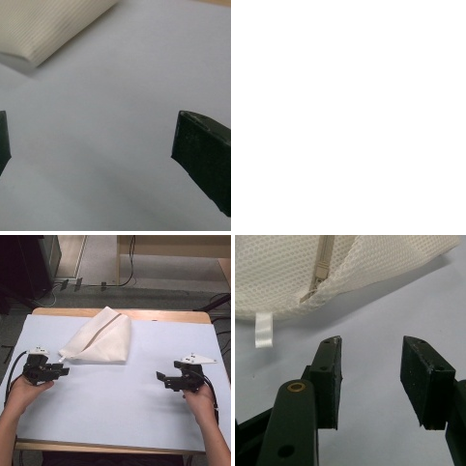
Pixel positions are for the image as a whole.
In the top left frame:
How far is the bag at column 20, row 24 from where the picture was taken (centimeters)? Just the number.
22.2
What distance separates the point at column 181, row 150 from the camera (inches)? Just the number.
3.9
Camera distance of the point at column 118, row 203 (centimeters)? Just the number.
14.5
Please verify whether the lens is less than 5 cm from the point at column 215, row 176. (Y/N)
N
